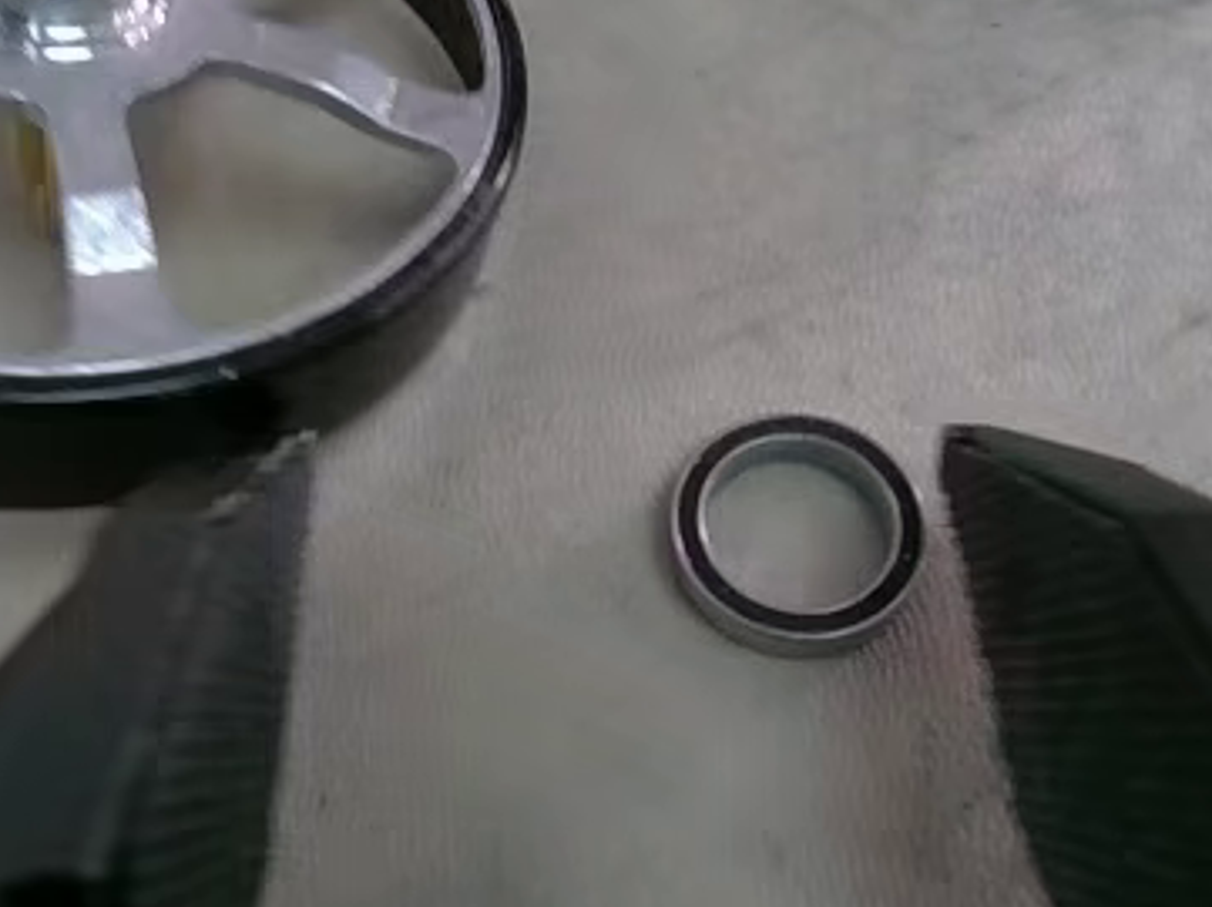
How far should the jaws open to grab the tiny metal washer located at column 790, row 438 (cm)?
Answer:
I'd estimate 2.1 centimetres.
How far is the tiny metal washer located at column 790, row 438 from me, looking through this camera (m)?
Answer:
It's about 0.116 metres away.
